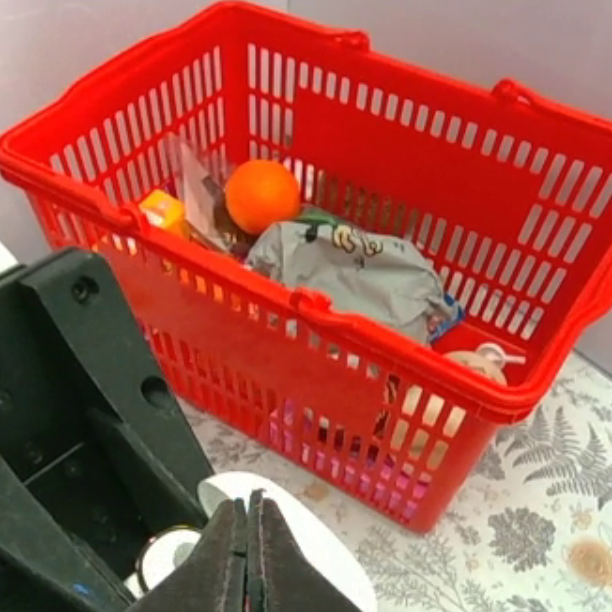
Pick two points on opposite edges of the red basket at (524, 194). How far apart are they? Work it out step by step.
Actual span ≈ 35.6 cm
Opposite edges: (199, 407), (399, 62)
Span in the image = √((399 − 199)² + (407 − 62)²) = 399 px
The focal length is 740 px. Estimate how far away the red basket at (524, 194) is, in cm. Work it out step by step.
Depth = focal length × actual span / span in the image = 740 × 35.6 / 399 = 66.0 cm
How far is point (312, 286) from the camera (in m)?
0.615
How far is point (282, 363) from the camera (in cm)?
54.6
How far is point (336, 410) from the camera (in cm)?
55.0
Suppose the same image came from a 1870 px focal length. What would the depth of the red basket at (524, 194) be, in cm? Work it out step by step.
Depth = focal length × actual span / span in the image = 1870 × 35.6 / 399 = 166.8 cm
